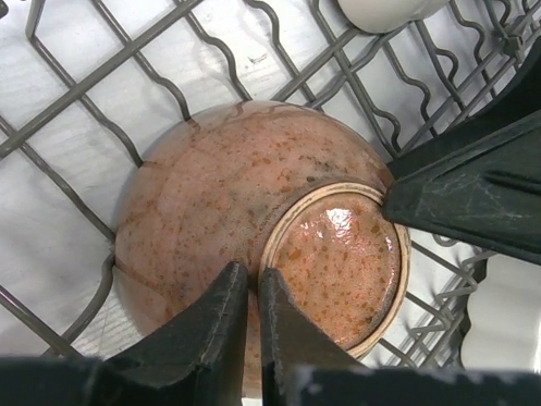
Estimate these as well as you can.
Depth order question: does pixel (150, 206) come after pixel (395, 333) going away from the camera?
nope
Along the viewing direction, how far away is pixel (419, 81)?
265 mm
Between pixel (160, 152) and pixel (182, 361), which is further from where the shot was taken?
pixel (160, 152)
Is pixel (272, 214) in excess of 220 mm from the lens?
nope
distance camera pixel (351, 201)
158 mm
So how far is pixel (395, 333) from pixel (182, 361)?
228 mm
